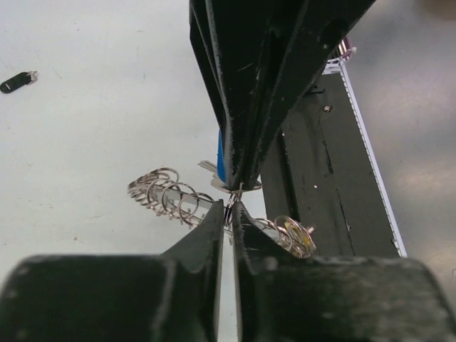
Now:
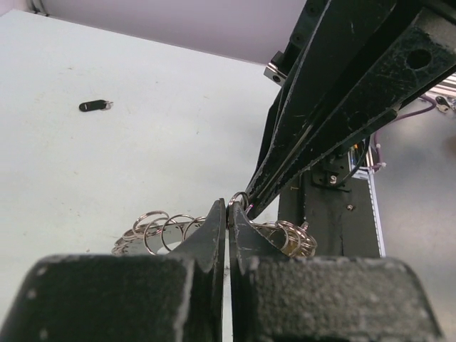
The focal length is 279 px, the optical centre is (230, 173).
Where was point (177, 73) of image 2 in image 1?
[97, 11]
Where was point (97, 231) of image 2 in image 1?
[77, 217]
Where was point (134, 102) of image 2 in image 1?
[61, 64]
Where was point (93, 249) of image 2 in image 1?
[80, 236]
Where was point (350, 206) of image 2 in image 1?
[327, 108]
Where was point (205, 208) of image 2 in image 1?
[178, 157]
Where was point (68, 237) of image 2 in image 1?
[50, 232]
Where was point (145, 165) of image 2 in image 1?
[100, 132]
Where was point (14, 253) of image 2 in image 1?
[3, 264]
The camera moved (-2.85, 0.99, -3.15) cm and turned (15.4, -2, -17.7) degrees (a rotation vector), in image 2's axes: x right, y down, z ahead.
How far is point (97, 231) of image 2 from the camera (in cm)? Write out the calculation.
Same point in image 1: (77, 217)
Lens distortion: small
Corrected for the turn = (77, 217) rotated by (-15.4, 2, 17.7) degrees = (63, 245)
Parallax in x = 63 − 97 = -34 px
Pixels from centre = 63 − 230 = -167 px
Depth = (focal length × move right − pixels from centre × move ahead) ÷ parallax = (279 × (-2.85) − (-167) × (-3.15)) ÷ (-34) = (-795.15 − 526.05) ÷ (-34) = -1321.2 ÷ (-34) = 38.9 cm
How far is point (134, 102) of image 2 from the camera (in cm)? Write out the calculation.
Same point in image 1: (61, 64)
Lens distortion: small
Corrected for the turn = (61, 64) rotated by (-15.4, 2, 17.7) degrees = (113, 105)
Parallax in x = 113 − 134 = -21 px
Pixels from centre = 113 − 230 = -117 px
Depth = (focal length × move right − pixels from centre × move ahead) ÷ parallax = (279 × (-2.85) − (-117) × (-3.15)) ÷ (-21) = (-795.15 − 368.55) ÷ (-21) = -1163.7 ÷ (-21) = 55.4 cm
